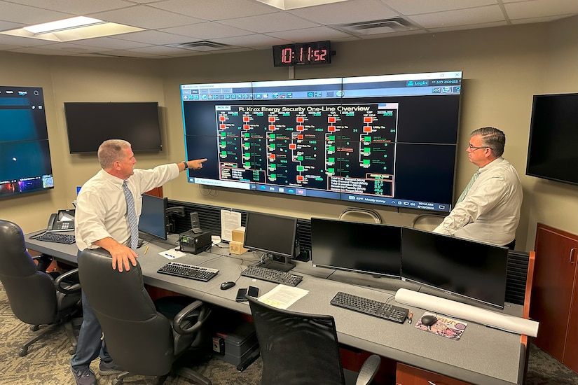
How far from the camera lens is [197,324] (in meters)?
2.38

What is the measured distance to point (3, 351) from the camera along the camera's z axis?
3066 millimetres

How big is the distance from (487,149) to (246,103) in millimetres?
2867

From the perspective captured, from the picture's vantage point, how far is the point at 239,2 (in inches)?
101

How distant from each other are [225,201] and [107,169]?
9.30ft

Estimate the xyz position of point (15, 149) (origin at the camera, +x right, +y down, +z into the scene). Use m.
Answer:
(-3.05, -0.48, 4.49)

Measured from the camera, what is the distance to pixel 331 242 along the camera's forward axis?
8.47 feet

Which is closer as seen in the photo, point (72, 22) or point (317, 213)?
point (72, 22)

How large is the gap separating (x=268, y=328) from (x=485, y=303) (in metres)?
1.16

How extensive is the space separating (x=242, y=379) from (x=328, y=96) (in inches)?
113

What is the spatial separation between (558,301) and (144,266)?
3015 mm

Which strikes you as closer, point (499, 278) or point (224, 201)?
point (499, 278)

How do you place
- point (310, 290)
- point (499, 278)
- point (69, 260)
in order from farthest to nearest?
point (69, 260) → point (310, 290) → point (499, 278)

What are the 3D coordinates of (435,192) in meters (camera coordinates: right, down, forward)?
(1.40, 0.00, 3.84)

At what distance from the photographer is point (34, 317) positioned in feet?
9.36

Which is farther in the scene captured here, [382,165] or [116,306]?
[382,165]

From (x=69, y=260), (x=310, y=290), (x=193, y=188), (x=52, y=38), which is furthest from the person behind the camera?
(x=193, y=188)

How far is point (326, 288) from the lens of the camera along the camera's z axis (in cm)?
247

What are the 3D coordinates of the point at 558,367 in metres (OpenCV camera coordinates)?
(1.93, 1.25, 2.88)

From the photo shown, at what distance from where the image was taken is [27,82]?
15.2 feet

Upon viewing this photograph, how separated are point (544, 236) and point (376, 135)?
1.72 meters

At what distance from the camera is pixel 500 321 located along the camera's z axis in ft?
6.45

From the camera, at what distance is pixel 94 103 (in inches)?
196
